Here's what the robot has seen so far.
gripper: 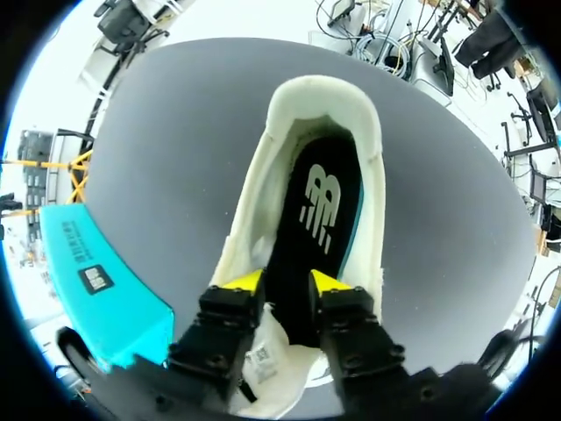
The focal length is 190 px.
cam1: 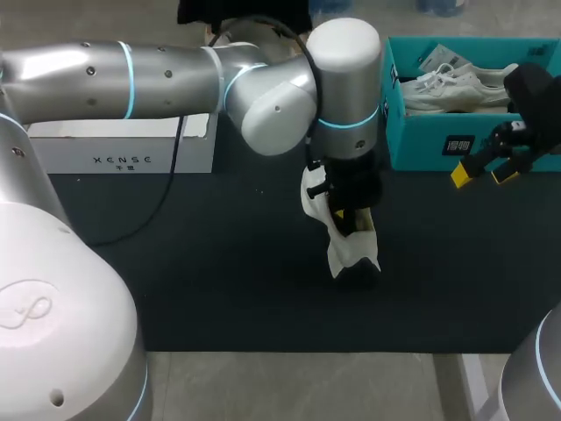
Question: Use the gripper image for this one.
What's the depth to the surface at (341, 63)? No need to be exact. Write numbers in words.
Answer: Sixteen centimetres.

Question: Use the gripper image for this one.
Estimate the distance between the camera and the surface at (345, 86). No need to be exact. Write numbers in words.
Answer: Six centimetres.

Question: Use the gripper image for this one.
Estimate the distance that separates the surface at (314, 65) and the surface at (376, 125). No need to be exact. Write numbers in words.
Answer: Seventeen centimetres.

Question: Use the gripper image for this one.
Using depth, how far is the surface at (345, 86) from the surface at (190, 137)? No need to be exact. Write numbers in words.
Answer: Twenty centimetres.

